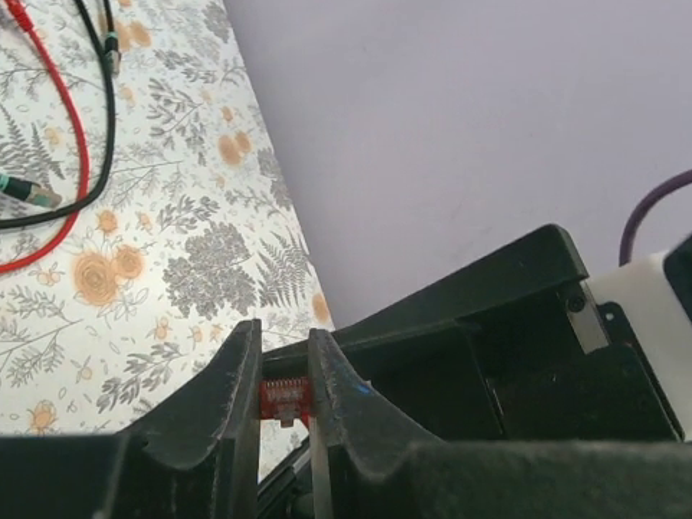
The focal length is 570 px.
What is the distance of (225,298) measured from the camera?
22.83 inches

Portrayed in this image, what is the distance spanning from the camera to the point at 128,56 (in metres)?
0.553

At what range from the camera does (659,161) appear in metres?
0.648

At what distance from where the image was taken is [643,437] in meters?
0.180

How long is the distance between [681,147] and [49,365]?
65.3 cm

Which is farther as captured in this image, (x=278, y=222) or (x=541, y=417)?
(x=278, y=222)

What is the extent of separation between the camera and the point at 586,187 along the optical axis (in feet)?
2.235

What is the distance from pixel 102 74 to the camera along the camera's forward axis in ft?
1.675

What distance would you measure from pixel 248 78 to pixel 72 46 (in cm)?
30.6

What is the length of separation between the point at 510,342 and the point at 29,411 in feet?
1.030

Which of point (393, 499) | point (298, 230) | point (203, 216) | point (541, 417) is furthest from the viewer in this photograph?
point (298, 230)

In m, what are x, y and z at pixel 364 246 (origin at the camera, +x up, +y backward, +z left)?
(0.018, -0.789, -0.024)

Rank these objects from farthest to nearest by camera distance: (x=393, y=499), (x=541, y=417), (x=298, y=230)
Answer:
(x=298, y=230), (x=541, y=417), (x=393, y=499)

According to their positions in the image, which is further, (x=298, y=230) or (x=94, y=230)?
(x=298, y=230)

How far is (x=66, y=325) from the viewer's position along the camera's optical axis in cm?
40.0

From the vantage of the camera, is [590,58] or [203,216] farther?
[590,58]

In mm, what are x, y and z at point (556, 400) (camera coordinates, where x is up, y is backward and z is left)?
(-47, -194, -70)

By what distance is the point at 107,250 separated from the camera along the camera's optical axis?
45.6 centimetres

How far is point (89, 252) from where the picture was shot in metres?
0.438

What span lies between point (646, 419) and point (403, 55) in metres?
0.634

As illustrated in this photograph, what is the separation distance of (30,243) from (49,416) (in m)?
0.125

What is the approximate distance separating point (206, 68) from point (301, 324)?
33.5 centimetres

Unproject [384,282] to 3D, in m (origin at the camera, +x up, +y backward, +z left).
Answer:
(-0.032, -0.789, -0.052)
